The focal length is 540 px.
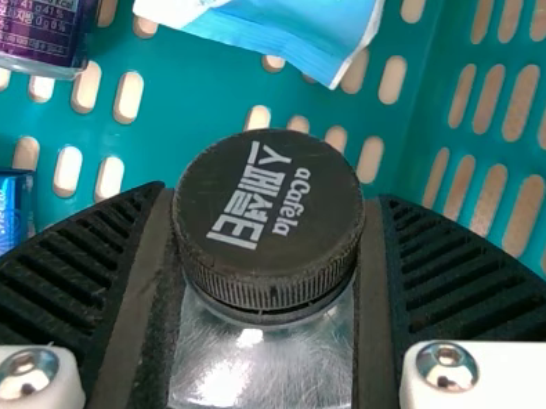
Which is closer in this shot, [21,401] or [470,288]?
[21,401]

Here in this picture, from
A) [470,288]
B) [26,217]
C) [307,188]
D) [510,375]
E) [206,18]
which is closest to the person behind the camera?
[510,375]

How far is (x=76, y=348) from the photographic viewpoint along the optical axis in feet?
0.265

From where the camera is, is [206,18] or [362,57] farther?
[362,57]

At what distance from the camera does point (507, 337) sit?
80mm

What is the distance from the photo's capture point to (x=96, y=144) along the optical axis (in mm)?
232

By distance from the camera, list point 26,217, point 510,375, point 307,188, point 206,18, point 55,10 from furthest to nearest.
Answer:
point 26,217
point 206,18
point 55,10
point 307,188
point 510,375

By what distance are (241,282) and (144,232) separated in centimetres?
2.2

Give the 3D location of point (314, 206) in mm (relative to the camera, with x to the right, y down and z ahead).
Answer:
(9, 0, 110)

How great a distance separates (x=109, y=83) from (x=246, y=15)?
68mm

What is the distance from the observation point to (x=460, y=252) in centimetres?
10.1

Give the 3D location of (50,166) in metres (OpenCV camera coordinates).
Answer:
(-0.094, -0.016, 0.233)

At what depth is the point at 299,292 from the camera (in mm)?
103

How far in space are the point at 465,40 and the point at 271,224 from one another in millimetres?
143

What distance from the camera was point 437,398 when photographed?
0.063 meters

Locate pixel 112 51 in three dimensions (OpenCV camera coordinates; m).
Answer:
(-0.067, -0.064, 0.224)

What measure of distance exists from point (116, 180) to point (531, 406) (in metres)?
0.202

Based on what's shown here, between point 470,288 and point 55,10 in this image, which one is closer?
point 470,288

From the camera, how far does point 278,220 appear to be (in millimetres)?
108

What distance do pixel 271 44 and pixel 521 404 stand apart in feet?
0.571

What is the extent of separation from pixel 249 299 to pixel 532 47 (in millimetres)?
129

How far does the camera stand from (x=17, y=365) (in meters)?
0.070

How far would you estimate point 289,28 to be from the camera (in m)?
0.202
